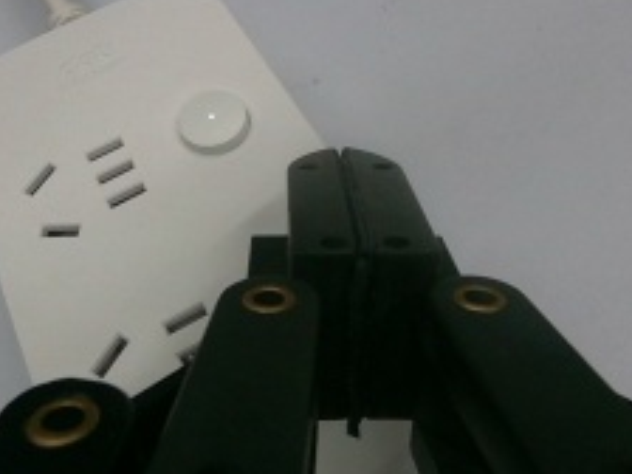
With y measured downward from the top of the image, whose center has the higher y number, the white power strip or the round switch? The white power strip
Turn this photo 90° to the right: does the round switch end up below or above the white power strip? Below
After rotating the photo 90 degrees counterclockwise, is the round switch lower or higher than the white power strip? Higher
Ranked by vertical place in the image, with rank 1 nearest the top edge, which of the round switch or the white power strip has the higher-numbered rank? The white power strip
